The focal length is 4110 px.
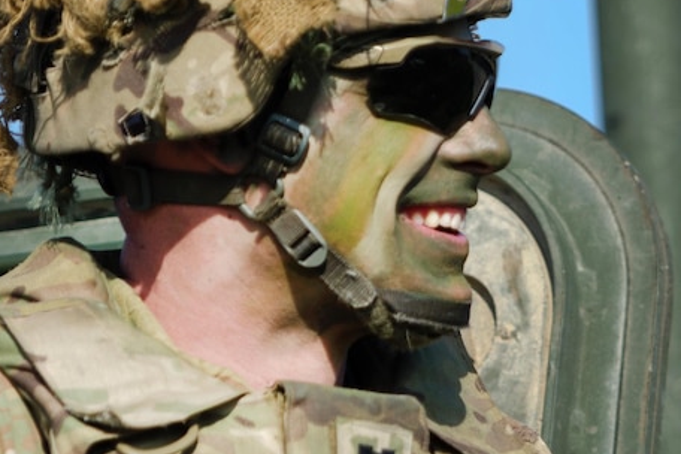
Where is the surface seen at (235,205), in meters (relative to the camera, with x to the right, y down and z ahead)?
(-0.16, -0.03, 6.23)

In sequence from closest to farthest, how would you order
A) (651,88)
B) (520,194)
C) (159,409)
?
(159,409) < (520,194) < (651,88)

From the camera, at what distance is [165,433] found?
5648 mm

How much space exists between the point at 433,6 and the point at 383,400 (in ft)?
2.03

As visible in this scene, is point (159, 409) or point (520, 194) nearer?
point (159, 409)

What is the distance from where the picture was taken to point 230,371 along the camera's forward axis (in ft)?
20.2

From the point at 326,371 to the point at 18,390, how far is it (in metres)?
0.79

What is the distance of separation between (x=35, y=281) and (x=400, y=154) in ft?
1.94

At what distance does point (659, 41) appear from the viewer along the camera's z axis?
1129 centimetres

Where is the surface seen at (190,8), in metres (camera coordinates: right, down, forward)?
(-0.22, -0.32, 6.11)

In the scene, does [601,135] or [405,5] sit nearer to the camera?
[405,5]

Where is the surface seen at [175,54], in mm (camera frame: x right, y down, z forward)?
(-244, -255, 6078)

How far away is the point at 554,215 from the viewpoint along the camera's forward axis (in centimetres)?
823

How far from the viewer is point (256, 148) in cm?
619

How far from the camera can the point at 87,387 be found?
18.4 ft

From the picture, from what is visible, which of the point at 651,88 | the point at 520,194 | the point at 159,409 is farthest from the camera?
the point at 651,88

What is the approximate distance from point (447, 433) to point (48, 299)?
0.78m

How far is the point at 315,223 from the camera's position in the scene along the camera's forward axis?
619cm

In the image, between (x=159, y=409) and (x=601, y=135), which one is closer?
(x=159, y=409)

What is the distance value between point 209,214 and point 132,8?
39 centimetres

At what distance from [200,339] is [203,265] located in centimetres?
12

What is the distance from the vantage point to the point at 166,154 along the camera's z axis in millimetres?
6313

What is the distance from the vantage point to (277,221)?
20.2ft
